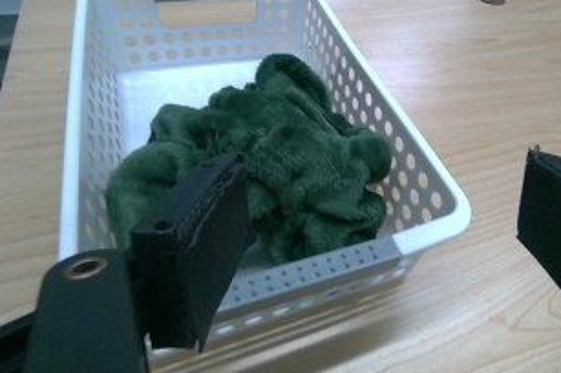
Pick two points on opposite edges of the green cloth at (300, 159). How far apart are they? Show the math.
Actual span ≈ 12.4 cm
Opposite edges: (146, 144), (388, 169)
Span in pixels = √((388 - 146)² + (169 - 144)²) = 243 px
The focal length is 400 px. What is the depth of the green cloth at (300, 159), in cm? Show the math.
Depth = focal length × actual span / span in pixels = 400 × 12.4 / 243 = 20.4 cm
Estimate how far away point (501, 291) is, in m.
0.245
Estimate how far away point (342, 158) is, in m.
0.203
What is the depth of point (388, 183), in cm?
25.0
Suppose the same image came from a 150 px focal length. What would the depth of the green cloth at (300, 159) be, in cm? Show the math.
Depth = focal length × actual span / span in pixels = 150 × 12.4 / 243 = 7.7 cm
